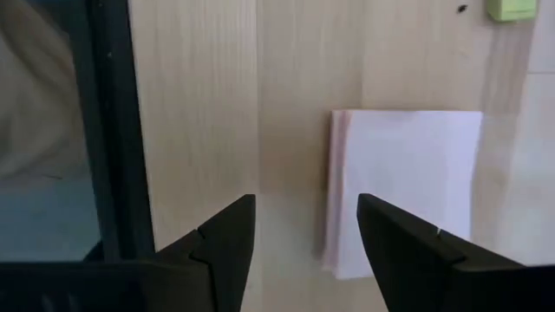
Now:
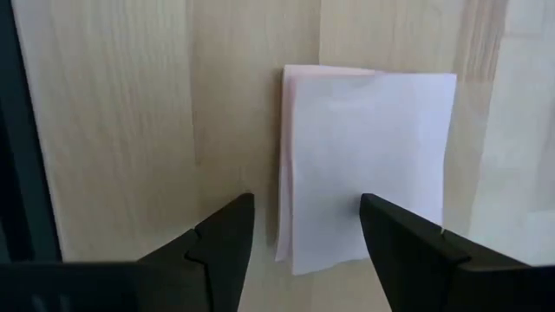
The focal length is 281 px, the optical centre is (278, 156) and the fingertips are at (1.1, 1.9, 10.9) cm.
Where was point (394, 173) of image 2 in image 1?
[426, 192]
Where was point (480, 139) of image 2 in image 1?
[507, 163]
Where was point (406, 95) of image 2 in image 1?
[437, 129]
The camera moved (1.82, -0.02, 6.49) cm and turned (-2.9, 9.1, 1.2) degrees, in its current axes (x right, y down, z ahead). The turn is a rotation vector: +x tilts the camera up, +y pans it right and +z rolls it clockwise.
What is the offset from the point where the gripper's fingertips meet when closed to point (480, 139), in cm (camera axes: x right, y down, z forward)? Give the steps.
Match in image 1: (507, 163)
Lens distortion: small
Without the rotation = (507, 163) rotated by (2.9, -9.1, -1.2) degrees = (441, 145)
Parallax in x = 441 - 480 = -39 px
Pixels from centre = 441 - 278 = 163 px
Depth = (focal length * move right - pixels from centre * move ahead) / parallax = (281 * 1.82 - 163 * 6.49) / (-39) = (511.42 - 1057.87) / (-39) = -546.45 / (-39) = 14.0 cm
Right of the camera ≈ 10.2 cm
Down from the camera ≈ -0.8 cm
From the fingertips = (right, down, depth) - fingertips = (10.2, -0.8, 14.0) - (1.1, 1.9, 10.9) = (9.1, -2.7, 3.1) cm
If I closed now, would that point be between the fingertips? no
